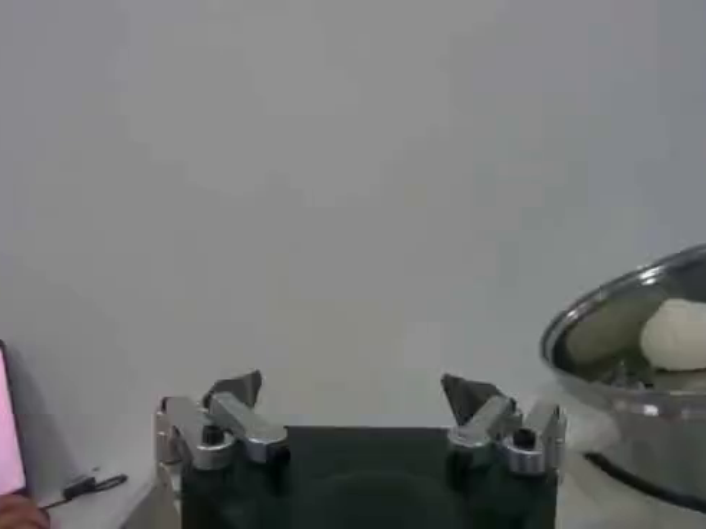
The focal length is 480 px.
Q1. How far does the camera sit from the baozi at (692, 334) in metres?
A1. 0.406

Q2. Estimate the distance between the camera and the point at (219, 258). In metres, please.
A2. 0.667

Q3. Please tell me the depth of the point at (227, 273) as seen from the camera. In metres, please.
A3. 0.669

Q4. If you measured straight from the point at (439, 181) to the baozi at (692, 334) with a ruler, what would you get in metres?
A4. 0.326

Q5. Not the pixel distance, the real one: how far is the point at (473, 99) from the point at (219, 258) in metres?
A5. 0.403

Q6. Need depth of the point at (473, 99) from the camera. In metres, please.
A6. 0.613

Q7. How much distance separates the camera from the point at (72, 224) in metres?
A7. 0.684

